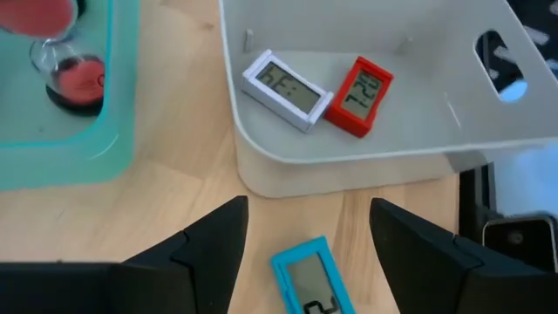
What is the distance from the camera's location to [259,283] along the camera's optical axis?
16.8cm

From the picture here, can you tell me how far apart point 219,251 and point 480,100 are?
0.746 feet

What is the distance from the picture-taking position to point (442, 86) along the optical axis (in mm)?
242

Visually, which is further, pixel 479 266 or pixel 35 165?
pixel 35 165

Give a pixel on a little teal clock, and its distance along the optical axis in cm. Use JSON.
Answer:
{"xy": [311, 286], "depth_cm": 16.2}

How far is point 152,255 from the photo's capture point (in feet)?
0.200

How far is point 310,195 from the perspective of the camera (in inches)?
7.76

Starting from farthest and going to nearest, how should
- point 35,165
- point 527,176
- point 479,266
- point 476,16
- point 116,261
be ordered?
point 527,176 → point 476,16 → point 116,261 → point 35,165 → point 479,266

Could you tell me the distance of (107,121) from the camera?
127 mm

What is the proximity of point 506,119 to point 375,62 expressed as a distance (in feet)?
0.372

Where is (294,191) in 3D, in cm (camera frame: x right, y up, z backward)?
(0.8, -1.9, -17.2)

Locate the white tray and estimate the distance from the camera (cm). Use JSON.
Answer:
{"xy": [453, 131], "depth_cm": 23.6}

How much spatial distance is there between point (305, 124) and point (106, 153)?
126 millimetres

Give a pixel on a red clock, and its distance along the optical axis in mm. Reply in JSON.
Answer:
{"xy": [359, 90], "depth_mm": 225}

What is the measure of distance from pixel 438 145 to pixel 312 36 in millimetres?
140

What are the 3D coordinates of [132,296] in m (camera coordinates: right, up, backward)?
(-0.021, -0.019, -0.039)

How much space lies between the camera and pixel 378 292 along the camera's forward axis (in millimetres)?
181

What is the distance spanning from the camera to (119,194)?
0.171 metres

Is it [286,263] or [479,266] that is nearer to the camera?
[479,266]

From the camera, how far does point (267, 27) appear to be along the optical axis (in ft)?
0.705

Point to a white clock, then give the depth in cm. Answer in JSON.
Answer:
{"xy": [287, 84], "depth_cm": 21.1}
